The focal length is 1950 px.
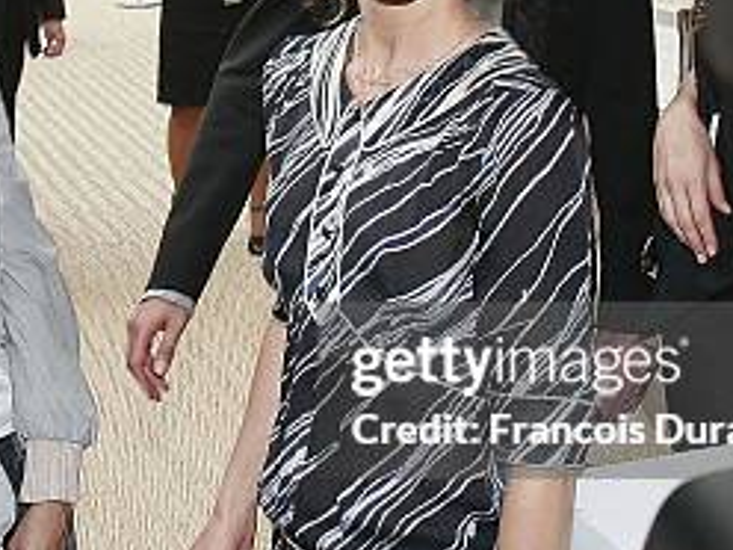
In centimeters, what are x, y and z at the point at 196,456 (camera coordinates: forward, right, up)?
(405, -35, -38)

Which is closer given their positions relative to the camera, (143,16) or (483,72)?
(483,72)

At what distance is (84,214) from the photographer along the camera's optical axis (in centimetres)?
598

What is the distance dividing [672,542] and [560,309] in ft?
3.63

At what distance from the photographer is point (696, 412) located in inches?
104

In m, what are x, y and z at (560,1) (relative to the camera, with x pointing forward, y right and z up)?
(2.55, 0.25, 0.35)

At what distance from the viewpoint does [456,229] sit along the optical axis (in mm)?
1738

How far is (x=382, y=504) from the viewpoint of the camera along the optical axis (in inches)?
70.4

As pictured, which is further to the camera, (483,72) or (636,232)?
(636,232)

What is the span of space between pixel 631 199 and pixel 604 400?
1.22 ft

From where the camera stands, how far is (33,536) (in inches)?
89.5

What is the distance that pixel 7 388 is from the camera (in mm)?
2300

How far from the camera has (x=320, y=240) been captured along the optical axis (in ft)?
5.90

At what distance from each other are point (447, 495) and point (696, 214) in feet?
2.95

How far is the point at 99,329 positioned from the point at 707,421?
248 centimetres

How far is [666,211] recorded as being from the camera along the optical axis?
2.62 meters

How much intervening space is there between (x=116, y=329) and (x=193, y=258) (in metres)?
2.51

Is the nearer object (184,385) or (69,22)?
(184,385)

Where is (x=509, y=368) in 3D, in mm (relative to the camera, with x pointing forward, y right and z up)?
(1725, 124, -81)

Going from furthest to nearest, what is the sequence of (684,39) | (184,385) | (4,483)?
(184,385), (684,39), (4,483)

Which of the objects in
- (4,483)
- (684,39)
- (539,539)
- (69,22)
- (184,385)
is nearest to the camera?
(539,539)

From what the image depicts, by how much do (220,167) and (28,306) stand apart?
312 mm

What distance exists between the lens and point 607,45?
103 inches
